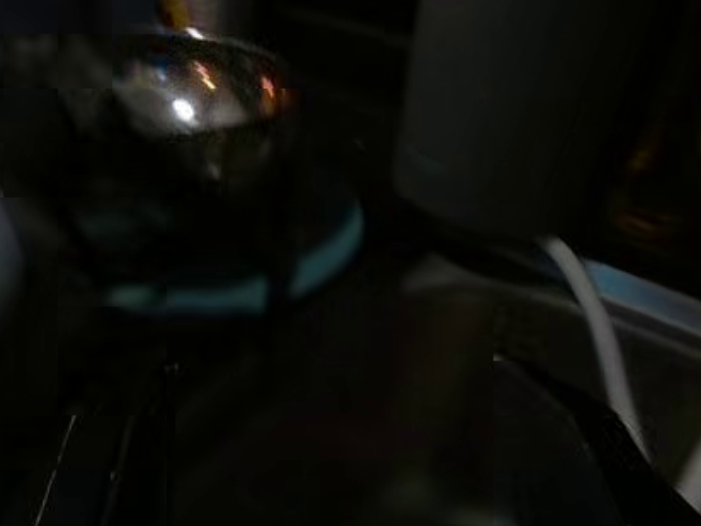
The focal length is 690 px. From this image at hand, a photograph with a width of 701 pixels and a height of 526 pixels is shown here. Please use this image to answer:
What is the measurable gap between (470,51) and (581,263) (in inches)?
4.84

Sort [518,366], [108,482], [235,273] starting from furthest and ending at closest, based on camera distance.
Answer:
1. [235,273]
2. [518,366]
3. [108,482]

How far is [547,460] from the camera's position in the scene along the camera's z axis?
9.2 cm

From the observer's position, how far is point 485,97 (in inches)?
13.55

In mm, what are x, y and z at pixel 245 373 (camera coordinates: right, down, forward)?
(-49, 51, 318)

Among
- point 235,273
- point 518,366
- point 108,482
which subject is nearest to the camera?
point 108,482

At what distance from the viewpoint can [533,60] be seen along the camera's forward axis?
12.98 inches

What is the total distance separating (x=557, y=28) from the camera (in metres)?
0.32

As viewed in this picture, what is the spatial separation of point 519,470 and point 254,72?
0.944 ft

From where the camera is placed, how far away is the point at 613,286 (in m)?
0.38

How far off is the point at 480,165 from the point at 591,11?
0.09m

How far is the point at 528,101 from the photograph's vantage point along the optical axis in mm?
339

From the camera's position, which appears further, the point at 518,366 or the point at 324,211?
the point at 324,211

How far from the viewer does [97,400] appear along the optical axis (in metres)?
0.08

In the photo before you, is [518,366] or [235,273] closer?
[518,366]

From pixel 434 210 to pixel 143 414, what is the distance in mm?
311

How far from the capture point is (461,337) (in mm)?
370

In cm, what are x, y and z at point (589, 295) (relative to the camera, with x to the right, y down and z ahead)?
(11.8, 1.6, 35.8)

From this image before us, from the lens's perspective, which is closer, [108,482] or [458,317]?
[108,482]

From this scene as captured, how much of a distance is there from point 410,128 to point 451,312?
10.2 cm

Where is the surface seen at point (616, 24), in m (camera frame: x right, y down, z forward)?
(0.119, -0.107, 0.324)

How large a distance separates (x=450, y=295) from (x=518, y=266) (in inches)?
1.77

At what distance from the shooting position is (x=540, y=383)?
99mm
